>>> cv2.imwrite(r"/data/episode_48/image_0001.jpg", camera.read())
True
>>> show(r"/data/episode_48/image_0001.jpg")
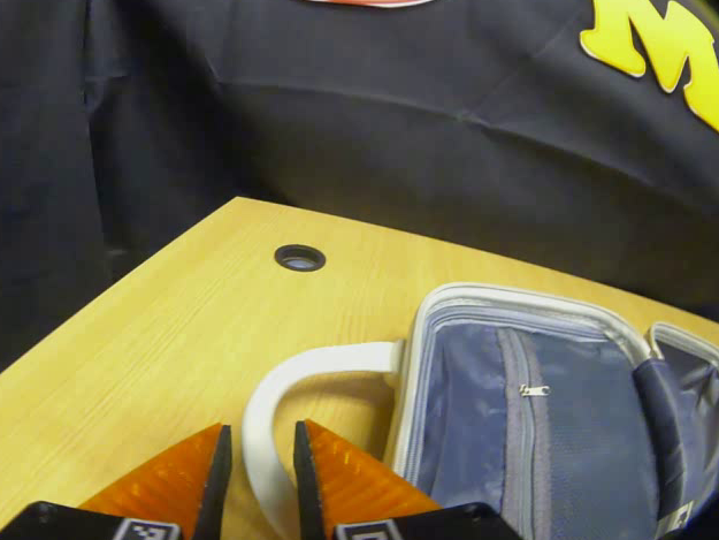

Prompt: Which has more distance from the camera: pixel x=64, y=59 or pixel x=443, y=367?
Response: pixel x=64, y=59

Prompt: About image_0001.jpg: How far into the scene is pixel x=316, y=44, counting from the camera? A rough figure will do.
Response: 36 cm

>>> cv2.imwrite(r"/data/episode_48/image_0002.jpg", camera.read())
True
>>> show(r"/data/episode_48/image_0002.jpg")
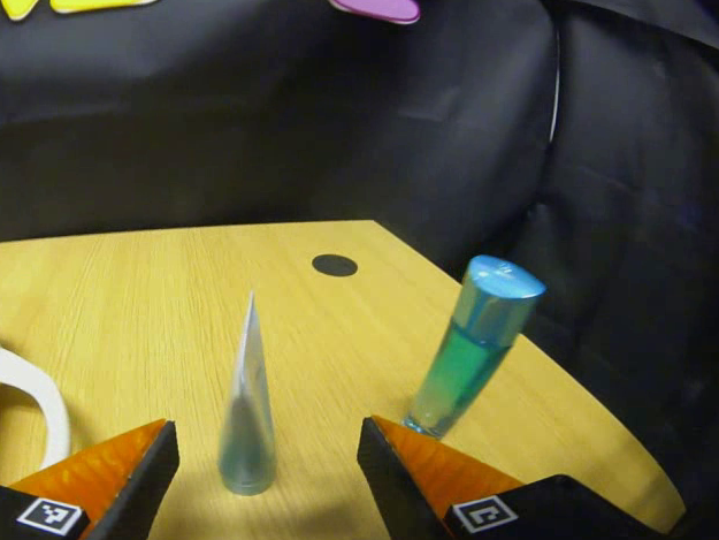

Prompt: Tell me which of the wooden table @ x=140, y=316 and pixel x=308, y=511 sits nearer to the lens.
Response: pixel x=308, y=511

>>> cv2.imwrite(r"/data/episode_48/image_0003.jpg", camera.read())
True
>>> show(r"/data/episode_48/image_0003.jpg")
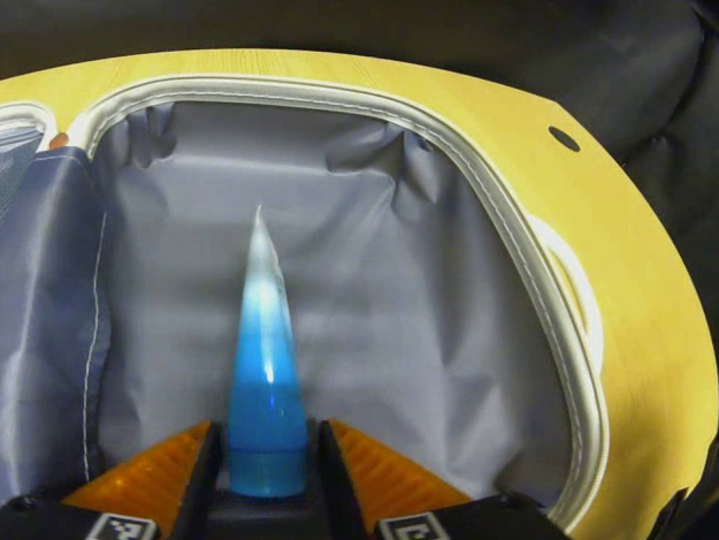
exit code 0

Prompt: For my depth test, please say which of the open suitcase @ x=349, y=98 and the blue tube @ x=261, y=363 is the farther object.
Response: the open suitcase

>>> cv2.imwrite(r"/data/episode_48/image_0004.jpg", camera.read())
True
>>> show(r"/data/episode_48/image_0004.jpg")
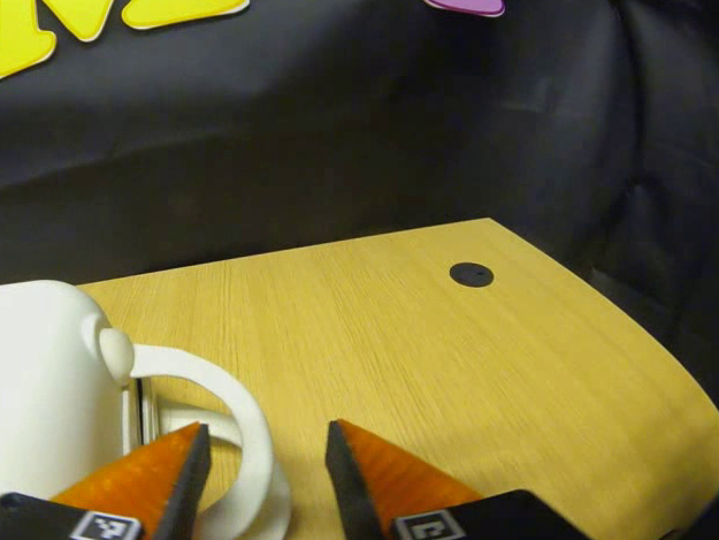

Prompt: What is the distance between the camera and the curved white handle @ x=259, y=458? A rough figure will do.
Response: 13 cm

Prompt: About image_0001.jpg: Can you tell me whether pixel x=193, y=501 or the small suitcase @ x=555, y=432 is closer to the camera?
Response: pixel x=193, y=501

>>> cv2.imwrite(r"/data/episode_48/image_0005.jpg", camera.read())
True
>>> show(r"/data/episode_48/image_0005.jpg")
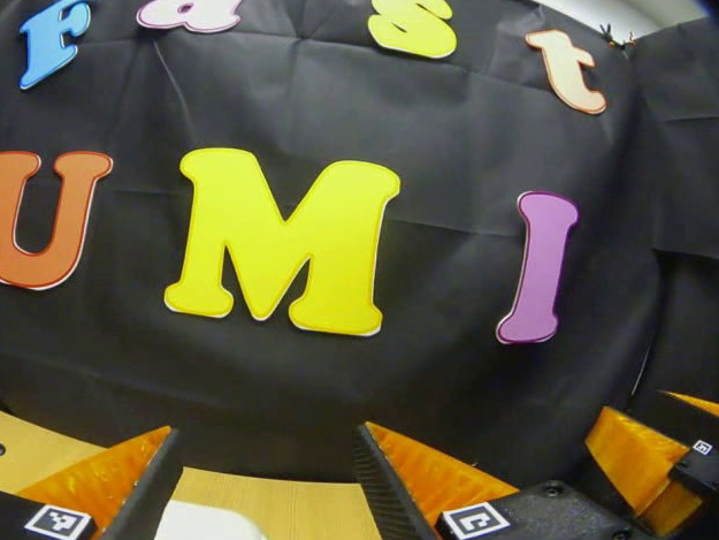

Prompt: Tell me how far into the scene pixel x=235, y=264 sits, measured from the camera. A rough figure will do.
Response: 51 cm

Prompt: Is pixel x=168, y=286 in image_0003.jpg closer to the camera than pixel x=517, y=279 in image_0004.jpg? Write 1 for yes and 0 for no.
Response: 1

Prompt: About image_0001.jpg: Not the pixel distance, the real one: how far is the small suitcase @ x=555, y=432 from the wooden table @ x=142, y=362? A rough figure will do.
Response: 24 cm

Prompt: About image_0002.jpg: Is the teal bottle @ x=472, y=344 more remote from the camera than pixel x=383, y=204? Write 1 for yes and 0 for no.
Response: 0

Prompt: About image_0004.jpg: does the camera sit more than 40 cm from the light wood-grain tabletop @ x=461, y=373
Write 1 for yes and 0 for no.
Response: 0

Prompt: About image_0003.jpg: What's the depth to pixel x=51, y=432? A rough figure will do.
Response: 6 cm

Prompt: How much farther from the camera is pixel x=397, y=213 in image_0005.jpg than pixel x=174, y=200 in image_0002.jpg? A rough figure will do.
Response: 14 cm

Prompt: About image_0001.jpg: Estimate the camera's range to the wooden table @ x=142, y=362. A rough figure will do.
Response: 18 cm

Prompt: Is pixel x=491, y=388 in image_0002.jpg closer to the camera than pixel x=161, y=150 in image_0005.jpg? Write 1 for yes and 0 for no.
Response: 1

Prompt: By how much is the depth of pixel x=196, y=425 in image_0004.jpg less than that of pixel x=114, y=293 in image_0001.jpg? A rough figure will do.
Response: 10 cm

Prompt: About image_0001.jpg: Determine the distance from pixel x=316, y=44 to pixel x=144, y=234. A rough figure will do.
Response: 40 cm

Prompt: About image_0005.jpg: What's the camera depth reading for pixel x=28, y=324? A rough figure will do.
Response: 44 cm

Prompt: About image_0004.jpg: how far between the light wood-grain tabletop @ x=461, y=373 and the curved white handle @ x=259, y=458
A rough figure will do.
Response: 20 cm

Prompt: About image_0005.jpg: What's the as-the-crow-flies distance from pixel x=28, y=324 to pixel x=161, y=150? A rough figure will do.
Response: 43 cm

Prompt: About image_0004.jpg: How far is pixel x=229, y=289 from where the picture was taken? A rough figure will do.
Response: 39 cm

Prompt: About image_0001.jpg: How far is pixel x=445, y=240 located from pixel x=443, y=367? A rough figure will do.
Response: 31 cm

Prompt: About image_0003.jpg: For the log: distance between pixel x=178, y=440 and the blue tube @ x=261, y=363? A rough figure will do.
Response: 5 cm

